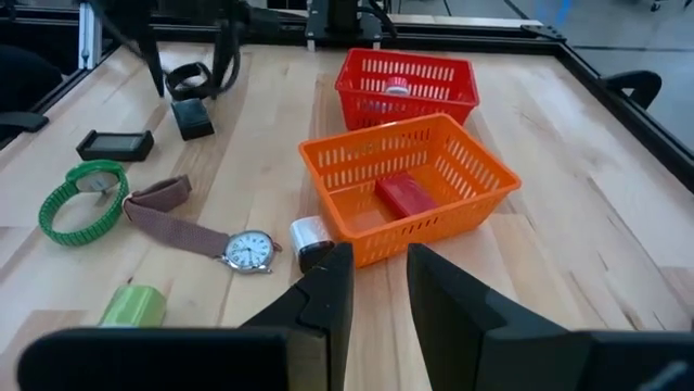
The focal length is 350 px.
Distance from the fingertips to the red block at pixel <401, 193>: 21.7 cm.
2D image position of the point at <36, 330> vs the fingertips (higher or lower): Lower.
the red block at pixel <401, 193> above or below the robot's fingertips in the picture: Above.
